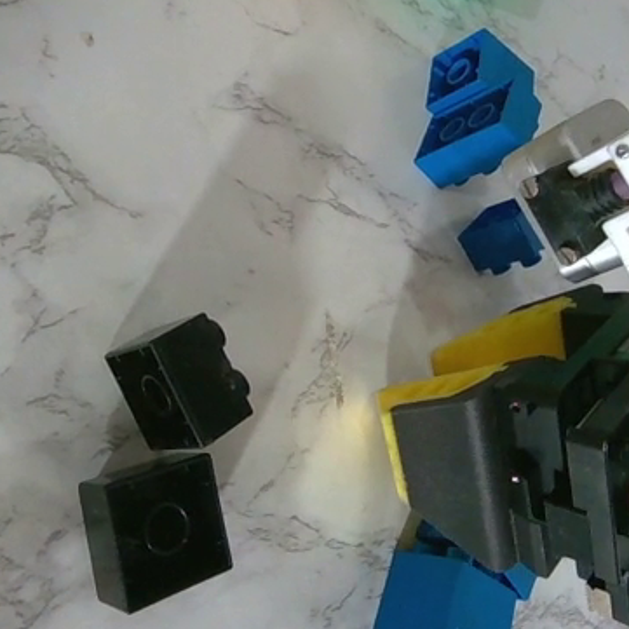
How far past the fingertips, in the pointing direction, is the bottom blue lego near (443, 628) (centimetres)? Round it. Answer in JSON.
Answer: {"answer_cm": 6}
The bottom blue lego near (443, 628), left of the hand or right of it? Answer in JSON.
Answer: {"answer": "right"}
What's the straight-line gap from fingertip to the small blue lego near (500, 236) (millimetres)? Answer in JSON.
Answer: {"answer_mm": 226}
